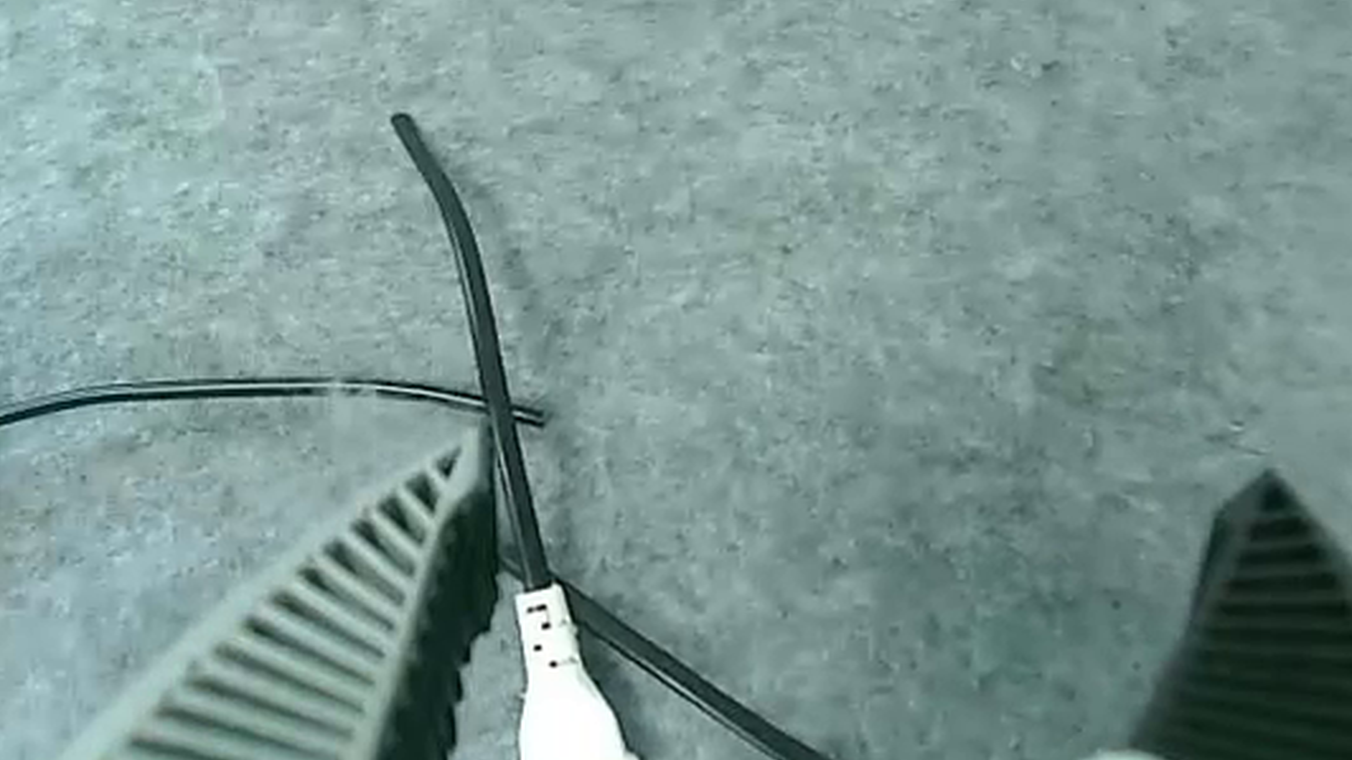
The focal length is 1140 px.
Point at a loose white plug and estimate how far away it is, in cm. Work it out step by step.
Location: (573, 730)
Edge pixels: (519, 724), (618, 724)
Size in pixels = 618 − 519 = 99 px
Physical size ≈ 1.9 cm
Depth = focal length × physical size / size in pixels = 1140 × 1.9 / 99 = 21.9 cm
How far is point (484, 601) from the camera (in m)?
0.11
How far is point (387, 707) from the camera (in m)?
0.09
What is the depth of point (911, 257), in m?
0.26
